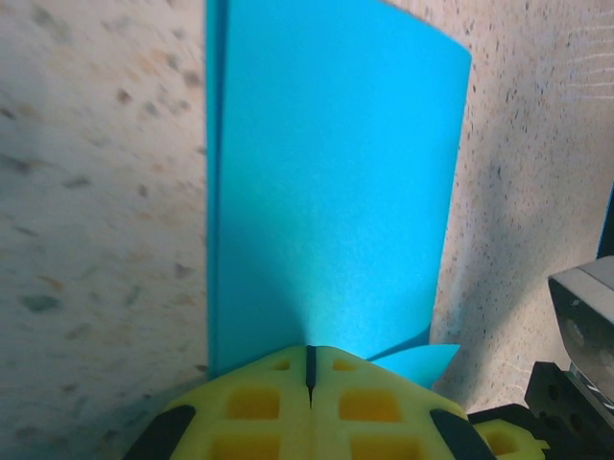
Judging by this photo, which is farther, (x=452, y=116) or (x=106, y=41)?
(x=452, y=116)

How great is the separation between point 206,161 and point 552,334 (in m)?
0.40

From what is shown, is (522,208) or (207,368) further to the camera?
(522,208)

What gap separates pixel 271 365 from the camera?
0.257ft

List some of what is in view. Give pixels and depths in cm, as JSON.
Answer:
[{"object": "paper", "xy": [326, 193], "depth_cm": 8.4}]

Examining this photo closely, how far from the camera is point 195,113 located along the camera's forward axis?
0.205 feet

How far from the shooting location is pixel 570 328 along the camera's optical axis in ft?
0.45

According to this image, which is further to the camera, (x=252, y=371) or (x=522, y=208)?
(x=522, y=208)

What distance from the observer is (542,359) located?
341mm

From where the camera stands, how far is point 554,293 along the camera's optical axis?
5.46 inches

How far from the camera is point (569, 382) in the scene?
0.517ft

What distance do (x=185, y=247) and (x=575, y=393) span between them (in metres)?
0.17

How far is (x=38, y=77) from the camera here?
0.155ft

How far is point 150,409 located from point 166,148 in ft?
0.15

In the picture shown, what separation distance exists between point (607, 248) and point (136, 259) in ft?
1.97

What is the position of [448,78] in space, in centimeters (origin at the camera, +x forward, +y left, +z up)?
(11.8, -4.5, 4.8)

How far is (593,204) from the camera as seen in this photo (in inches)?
14.64

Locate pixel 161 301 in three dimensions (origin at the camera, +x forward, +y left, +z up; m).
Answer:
(0.065, 0.025, -0.013)
